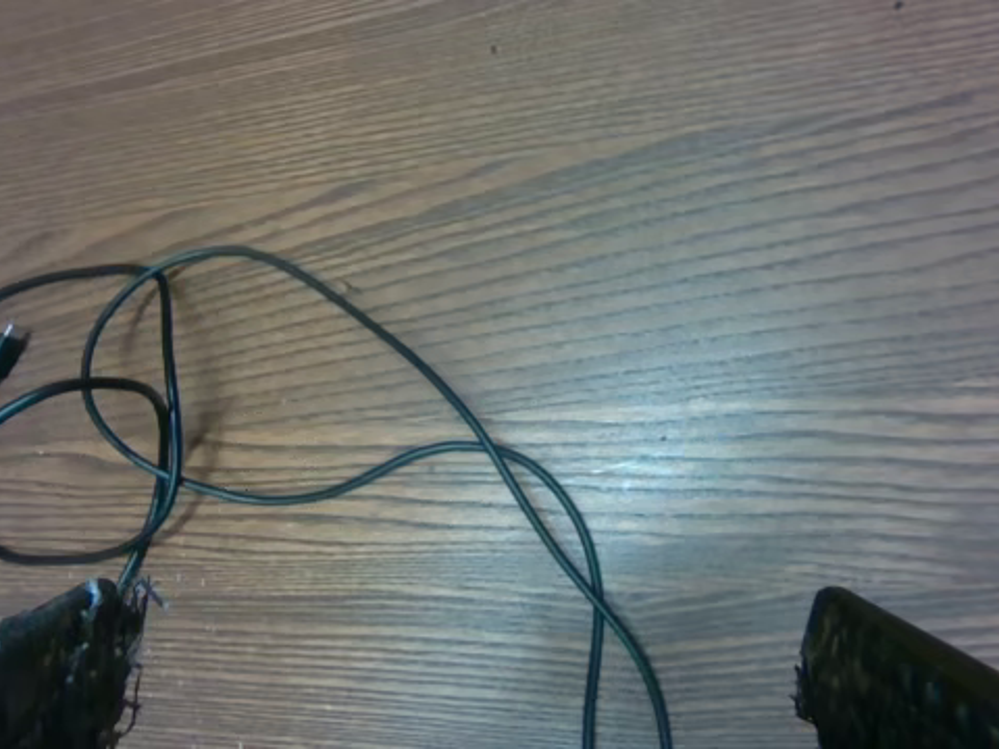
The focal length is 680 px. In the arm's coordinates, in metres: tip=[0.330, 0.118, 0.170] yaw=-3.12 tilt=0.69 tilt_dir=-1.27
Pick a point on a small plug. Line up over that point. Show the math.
Small plug: pixel (11, 342)
Spot straight below the gripper: (578, 562)
Gap right in the picture ≈ -0.295 m
Gap up in the picture ≈ 0.105 m
Picture right, in the arm's axes = (cos(yaw), sin(yaw)) = (cos(-3.12), sin(-3.12)) = (-1.000, -0.022)
Picture up, in the arm's axes = (-sin(yaw), cos(yaw)) = (0.022, -1.000)
Move = gap right × picture right + gap up × picture up = -0.295 × (-1.000, -0.022) + 0.105 × (0.022, -1.000) = (0.297, -0.099) m
Goal = tip + move = (0.330, 0.118) + (0.297, -0.099) = (0.627, 0.019) m
Distance to move = √(0.297² + (-0.099)²) = 0.313 m
Lined up to begin with (within 0.02 m)? 0.313 ≥ 0.02, so no
